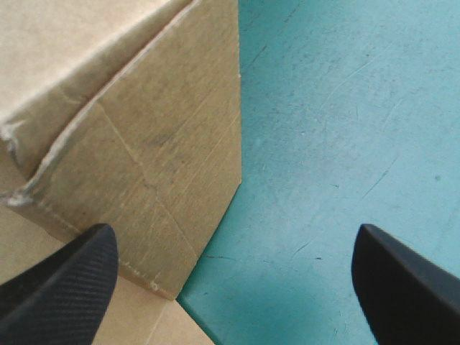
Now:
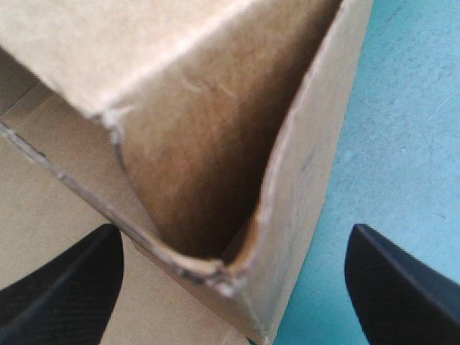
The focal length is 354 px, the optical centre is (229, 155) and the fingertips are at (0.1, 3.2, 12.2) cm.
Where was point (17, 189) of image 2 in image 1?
out of view
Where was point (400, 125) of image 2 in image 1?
[299, 113]
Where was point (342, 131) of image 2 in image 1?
[252, 122]
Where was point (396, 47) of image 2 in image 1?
[293, 45]
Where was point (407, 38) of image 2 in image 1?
[301, 37]
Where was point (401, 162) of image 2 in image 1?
[302, 144]
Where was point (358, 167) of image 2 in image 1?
[267, 151]
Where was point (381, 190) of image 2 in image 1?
[287, 169]
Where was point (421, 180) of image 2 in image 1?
[318, 158]
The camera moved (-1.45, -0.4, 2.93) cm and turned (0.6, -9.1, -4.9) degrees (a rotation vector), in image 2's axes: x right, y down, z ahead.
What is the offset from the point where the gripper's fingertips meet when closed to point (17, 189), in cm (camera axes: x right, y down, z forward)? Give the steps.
In image 1: out of view, so can't triangulate
Estimated depth ≈ 29.3 cm
Right of the camera ≈ -17.3 cm
Down from the camera ≈ 2.8 cm
From the fingertips = (right, down, depth) − fingertips = (-17.3, 2.8, 29.3) − (0.1, 3.2, 12.2) = (-17.4, -0.4, 17.1) cm
Is that point where the fingertips would close? no
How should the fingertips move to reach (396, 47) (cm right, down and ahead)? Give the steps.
In image 1: (293, 45)
Lens distortion: small
Without the rotation = (293, 45) rotated by (-0.6, 9.1, 4.9) degrees = (363, 53)
Parallax in x = 363 − 396 = -33 px
Pixels from centre = 363 − 229 = 134 px
Depth = (focal length × move right − pixels from centre × move ahead) ÷ parallax = (354 × (-1.45) − 134 × 2.93) ÷ (-33) = (-513.3 − 392.62) ÷ (-33) = -905.92 ÷ (-33) = 27.5 cm
Right of the camera ≈ 12.8 cm
Down from the camera ≈ -8.3 cm
From the fingertips = (right, down, depth) − fingertips = (12.8, -8.3, 27.5) − (0.1, 3.2, 12.2) = (12.7, -11.5, 15.3) cm
Is that point where the fingertips would close? no
